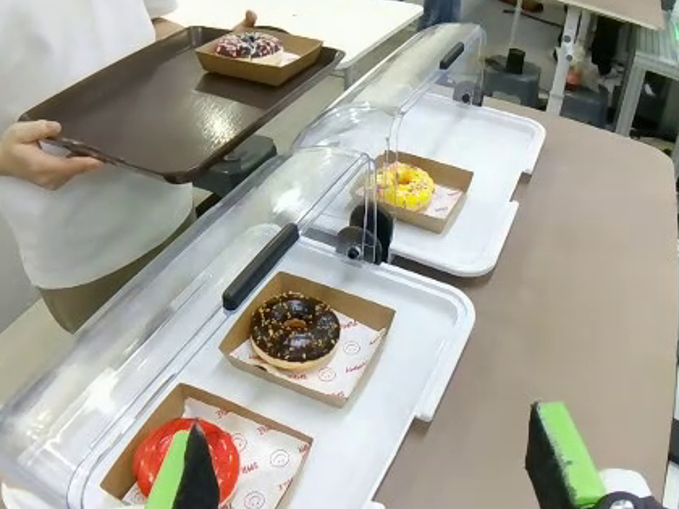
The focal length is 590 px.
Q: Which is more close to camera, pixel 649,448 or pixel 133,212?
A: pixel 649,448
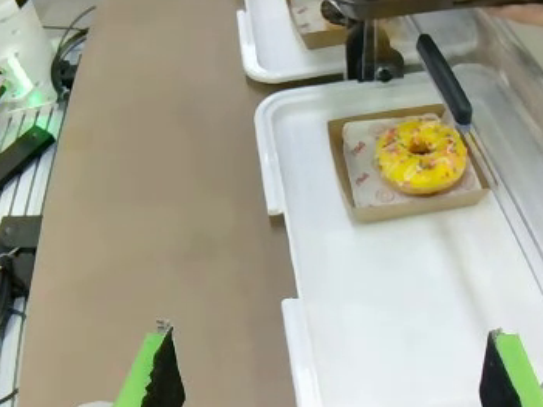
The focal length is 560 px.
Q: Which is more close to camera, pixel 367,344 or pixel 399,220?
A: pixel 367,344
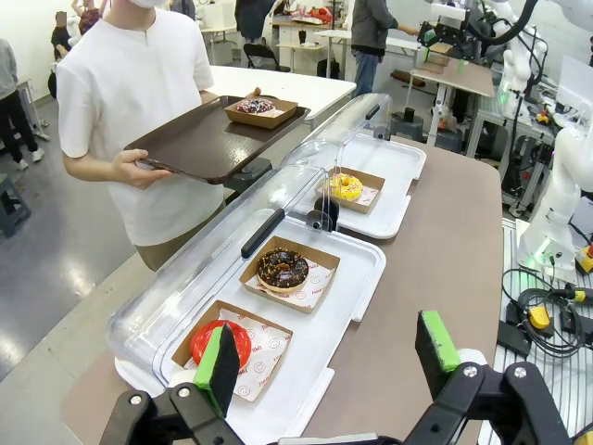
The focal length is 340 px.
Q: Which is more close to camera, the red donut at 244,339 or pixel 320,201?
A: the red donut at 244,339
